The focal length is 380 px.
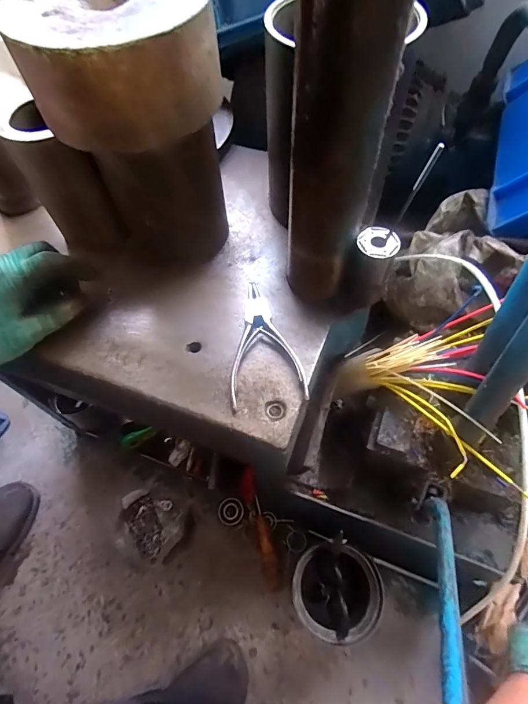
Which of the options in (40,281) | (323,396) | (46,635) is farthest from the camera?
(46,635)

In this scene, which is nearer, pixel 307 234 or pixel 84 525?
pixel 307 234

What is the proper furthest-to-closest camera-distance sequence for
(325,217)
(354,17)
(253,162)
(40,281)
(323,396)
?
(253,162) → (323,396) → (40,281) → (325,217) → (354,17)

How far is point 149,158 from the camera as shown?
0.31 m

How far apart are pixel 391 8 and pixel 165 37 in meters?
0.14

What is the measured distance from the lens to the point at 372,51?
0.22 m

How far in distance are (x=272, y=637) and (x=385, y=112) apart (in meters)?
0.73

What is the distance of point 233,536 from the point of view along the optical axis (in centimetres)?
69.7

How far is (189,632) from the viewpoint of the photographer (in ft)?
2.07

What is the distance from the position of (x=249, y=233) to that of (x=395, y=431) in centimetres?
28.1

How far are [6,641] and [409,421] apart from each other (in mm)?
743

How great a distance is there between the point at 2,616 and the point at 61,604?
0.326 ft

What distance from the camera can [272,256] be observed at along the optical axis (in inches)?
17.14

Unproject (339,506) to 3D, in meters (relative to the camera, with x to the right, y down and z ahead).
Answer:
(0.094, 0.192, 0.478)

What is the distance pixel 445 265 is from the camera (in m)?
0.48

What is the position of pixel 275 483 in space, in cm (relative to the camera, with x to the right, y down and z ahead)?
(2.2, 24.2, 70.9)

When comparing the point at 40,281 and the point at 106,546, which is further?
the point at 106,546

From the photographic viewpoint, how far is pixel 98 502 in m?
0.73

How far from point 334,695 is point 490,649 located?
239mm

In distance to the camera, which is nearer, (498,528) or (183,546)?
(498,528)

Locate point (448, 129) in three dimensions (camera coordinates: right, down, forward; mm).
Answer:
(277, -333, 575)

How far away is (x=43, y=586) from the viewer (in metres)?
0.67

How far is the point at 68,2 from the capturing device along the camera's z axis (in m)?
0.27
